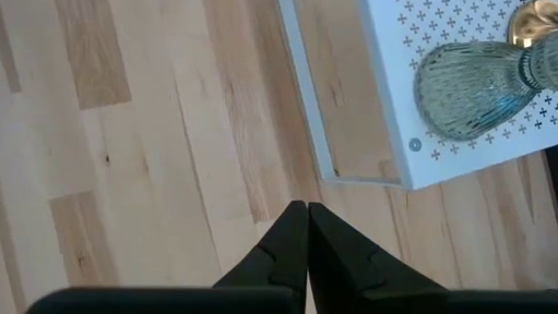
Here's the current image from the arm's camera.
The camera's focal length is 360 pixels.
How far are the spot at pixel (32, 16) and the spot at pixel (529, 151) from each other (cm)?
43.2 cm
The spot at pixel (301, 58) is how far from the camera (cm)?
38.4 cm
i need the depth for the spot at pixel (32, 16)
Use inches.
12.5 in
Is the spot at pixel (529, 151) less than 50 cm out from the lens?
Yep
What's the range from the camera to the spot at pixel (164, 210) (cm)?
34.0 cm
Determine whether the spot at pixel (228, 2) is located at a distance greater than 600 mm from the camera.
Nope
